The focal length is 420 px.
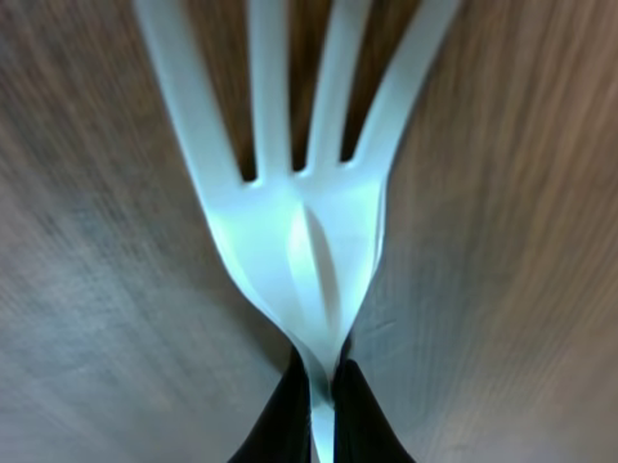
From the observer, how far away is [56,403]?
90 mm

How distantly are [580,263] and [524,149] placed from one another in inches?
1.48

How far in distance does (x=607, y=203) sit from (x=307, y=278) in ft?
0.19

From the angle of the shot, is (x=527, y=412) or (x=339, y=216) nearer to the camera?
(x=339, y=216)

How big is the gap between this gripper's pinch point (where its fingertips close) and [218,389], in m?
0.02

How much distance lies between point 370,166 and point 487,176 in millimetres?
21

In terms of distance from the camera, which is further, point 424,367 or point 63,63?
point 424,367

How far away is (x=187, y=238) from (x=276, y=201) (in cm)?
1.6

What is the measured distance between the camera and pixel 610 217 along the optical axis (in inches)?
3.11

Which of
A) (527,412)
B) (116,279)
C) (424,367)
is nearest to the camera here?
(116,279)

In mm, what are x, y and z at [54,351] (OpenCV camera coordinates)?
(-48, 23, 79)

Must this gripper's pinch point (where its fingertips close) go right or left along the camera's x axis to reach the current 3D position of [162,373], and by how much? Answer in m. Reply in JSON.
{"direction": "left", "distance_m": 0.034}

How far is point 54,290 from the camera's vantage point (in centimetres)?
7.0

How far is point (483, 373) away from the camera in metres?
0.11

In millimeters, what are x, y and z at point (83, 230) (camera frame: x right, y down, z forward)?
(-33, 0, 63)

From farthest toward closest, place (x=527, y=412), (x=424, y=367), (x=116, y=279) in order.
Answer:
(x=527, y=412), (x=424, y=367), (x=116, y=279)

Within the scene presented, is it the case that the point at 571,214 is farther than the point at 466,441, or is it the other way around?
the point at 466,441

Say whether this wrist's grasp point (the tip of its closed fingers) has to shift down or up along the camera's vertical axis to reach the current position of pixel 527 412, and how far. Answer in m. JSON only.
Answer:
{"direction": "down", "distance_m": 0.026}

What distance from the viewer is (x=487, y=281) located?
0.281 ft

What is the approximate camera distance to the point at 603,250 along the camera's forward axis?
85mm

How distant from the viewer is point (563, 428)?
0.494 feet

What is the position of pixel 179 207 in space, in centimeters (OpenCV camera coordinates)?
(-1.9, -0.4, 6.3)

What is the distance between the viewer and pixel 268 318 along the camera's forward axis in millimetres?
83

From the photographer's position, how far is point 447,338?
9.8cm

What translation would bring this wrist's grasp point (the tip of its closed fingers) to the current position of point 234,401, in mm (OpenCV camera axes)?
(-20, 7, 6)
